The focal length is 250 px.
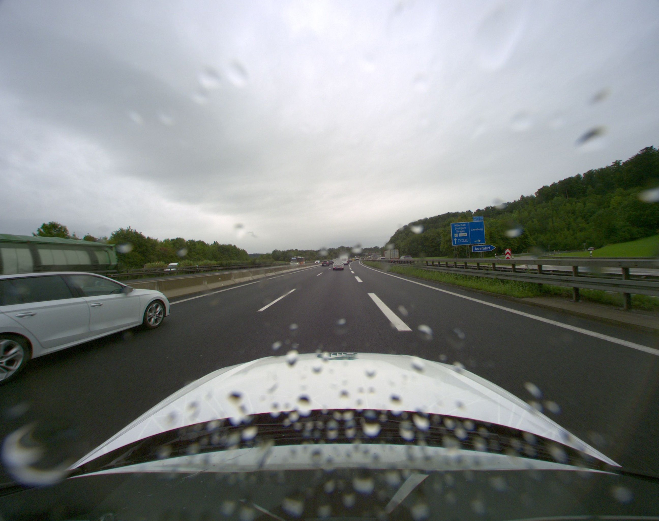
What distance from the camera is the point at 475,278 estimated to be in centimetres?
1291

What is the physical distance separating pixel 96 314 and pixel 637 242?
114791 millimetres

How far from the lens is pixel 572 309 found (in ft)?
22.0

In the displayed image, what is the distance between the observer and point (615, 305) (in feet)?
22.0

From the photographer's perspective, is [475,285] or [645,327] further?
[475,285]

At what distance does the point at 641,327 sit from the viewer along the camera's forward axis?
16.9 feet

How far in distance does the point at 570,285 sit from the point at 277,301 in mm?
9498

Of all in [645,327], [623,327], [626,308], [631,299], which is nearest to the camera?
[645,327]

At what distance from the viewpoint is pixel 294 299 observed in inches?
389

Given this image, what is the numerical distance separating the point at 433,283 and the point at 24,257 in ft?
72.7

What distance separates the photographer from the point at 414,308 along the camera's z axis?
7.70 metres

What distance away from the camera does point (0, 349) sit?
10.3 ft

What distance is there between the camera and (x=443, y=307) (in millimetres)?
7732

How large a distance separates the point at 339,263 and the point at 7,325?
34.7 m

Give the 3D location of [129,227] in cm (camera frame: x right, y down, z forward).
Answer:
(-4848, -734, 5828)

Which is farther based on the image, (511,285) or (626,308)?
(511,285)

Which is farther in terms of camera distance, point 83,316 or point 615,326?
point 615,326

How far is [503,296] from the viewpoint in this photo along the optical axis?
9.59 meters

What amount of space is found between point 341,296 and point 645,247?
95.7m

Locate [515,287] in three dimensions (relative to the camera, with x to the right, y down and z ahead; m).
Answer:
(6.80, 1.05, 9.26)

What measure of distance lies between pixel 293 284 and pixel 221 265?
34868 mm

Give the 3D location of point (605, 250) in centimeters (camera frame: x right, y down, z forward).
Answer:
(7299, -214, 6628)

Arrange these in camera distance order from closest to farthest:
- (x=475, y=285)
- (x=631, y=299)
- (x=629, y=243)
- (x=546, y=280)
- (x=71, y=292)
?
1. (x=71, y=292)
2. (x=631, y=299)
3. (x=546, y=280)
4. (x=475, y=285)
5. (x=629, y=243)
